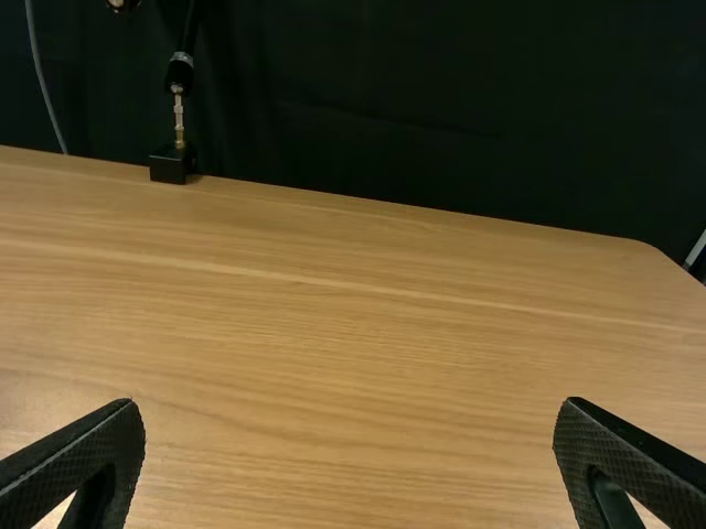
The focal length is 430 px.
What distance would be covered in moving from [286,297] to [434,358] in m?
0.140

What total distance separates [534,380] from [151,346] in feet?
0.972

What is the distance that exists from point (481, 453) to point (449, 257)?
0.263 meters

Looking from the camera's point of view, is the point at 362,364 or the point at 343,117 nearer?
the point at 362,364

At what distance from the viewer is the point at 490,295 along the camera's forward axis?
0.442m

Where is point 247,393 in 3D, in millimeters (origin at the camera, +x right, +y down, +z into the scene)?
(-66, 86, 289)

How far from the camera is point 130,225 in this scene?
457 mm

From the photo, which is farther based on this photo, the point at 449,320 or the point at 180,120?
the point at 180,120

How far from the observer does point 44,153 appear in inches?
23.15

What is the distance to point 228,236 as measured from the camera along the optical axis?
0.468m

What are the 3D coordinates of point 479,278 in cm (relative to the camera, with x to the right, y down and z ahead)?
(14.6, 1.3, 46.9)

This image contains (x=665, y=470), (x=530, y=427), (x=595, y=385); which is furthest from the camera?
(x=595, y=385)

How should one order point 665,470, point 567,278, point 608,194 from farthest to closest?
1. point 608,194
2. point 567,278
3. point 665,470

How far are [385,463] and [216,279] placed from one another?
22.5 cm

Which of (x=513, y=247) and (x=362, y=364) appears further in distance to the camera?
(x=513, y=247)

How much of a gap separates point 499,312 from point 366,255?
15.1 cm

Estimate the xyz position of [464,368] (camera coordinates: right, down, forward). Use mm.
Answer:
(95, 82, 342)

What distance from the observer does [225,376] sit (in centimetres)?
29.9

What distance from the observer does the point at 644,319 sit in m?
0.446

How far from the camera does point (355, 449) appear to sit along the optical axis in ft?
0.866

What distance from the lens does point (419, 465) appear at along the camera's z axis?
260 mm

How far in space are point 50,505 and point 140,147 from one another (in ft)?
2.385

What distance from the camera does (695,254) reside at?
0.768 meters
